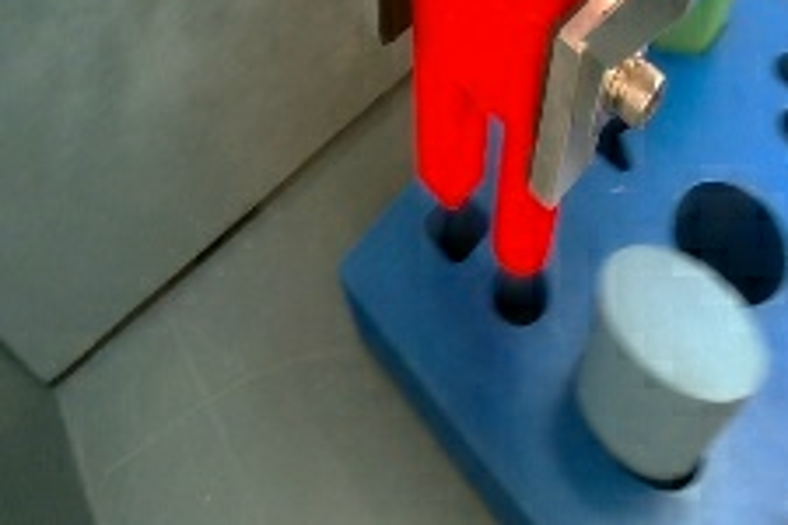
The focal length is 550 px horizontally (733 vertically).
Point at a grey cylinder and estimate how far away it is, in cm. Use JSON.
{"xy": [674, 348], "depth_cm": 14.0}
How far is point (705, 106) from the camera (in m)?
0.239
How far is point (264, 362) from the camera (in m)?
0.255
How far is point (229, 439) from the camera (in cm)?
23.9
